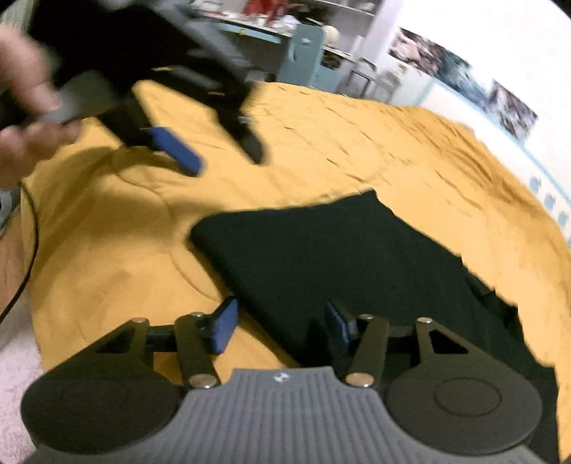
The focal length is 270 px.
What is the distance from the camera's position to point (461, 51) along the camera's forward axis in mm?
1385

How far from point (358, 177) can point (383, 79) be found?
5.656 ft

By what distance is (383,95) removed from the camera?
1.80 m

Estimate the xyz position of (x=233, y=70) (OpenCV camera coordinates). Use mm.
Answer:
(-30, -98, 130)

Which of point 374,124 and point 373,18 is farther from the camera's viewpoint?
point 373,18

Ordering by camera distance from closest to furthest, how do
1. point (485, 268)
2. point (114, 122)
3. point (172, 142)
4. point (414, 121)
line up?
point (114, 122) < point (172, 142) < point (485, 268) < point (414, 121)

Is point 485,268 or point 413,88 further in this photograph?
point 413,88

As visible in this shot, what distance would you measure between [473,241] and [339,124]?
45.8 centimetres

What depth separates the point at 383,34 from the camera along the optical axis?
171.3 cm

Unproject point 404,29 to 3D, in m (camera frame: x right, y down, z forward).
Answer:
(1.050, -1.858, 1.620)

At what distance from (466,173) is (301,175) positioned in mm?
1343

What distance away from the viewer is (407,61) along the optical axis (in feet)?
5.70

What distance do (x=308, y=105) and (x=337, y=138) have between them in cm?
19.1

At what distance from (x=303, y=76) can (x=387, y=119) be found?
0.48 meters

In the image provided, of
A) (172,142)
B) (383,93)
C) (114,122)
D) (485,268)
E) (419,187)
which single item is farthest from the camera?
(383,93)

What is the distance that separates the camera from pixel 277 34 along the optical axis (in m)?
1.86

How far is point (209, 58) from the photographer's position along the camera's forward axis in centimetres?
12.2

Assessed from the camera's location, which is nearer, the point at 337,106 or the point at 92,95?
the point at 92,95

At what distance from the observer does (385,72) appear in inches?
63.76

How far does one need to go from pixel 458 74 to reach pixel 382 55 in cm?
71.3

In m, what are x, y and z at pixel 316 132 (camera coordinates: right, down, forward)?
(0.066, -0.232, 0.536)

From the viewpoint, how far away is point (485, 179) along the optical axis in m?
1.23

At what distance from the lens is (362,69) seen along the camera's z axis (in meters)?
1.64
